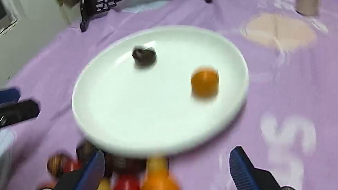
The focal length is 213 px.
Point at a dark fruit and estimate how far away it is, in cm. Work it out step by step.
Pixel: (144, 56)
Opposite edges: (132, 57), (156, 55)
Size in the image = √((156 − 132)² + (57 − 55)²) = 24 px
True size ≈ 4.0 cm
Depth = focal length × true size ÷ size in the image = 213 × 4.0 ÷ 24 = 35.5 cm
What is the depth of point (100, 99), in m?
0.317
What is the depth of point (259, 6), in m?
0.480
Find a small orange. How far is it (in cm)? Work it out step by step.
Pixel: (205, 82)
Opposite edges: (204, 67), (204, 99)
Size in the image = 99 − 67 = 32 px
True size ≈ 4.2 cm
Depth = focal length × true size ÷ size in the image = 213 × 4.2 ÷ 32 = 28.0 cm
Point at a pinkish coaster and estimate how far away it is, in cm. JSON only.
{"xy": [278, 32], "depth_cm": 37.1}
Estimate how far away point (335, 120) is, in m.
0.211
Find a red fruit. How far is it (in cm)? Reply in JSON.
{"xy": [125, 189], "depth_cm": 19.1}
